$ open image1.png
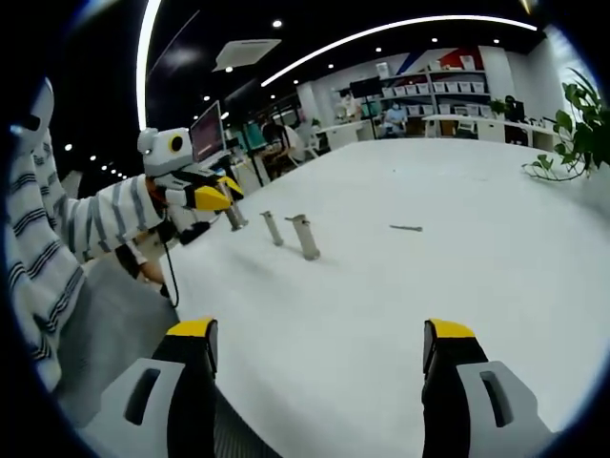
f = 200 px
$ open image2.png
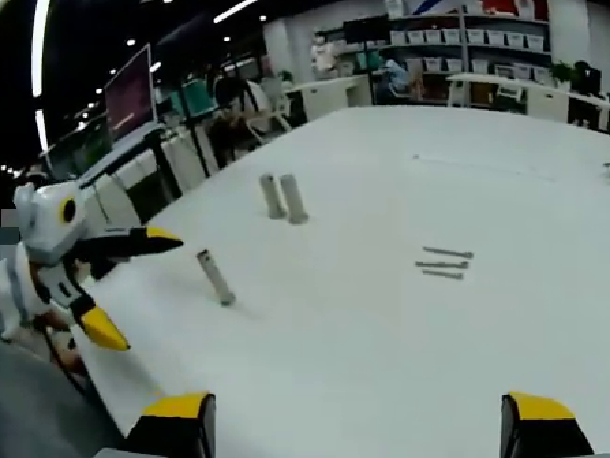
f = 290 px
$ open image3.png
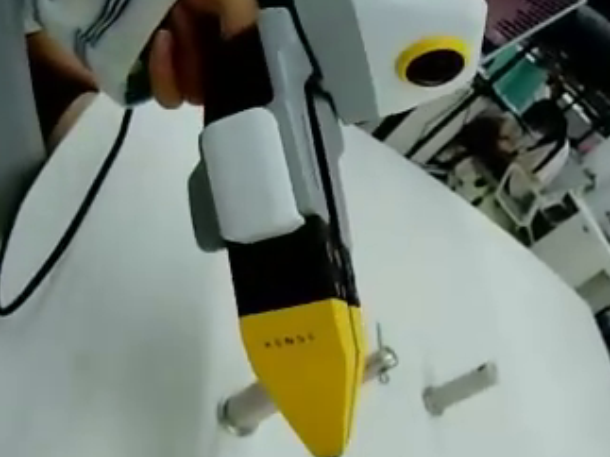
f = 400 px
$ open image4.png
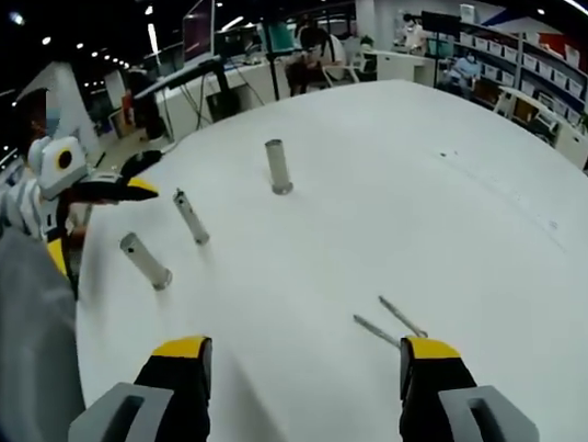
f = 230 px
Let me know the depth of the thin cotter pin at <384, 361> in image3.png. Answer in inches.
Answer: roughly 8.0 inches
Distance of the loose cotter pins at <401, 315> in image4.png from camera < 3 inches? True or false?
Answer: false
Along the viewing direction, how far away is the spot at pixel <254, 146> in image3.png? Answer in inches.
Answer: roughly 3.7 inches
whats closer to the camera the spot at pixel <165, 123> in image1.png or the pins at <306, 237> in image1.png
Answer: the pins at <306, 237> in image1.png
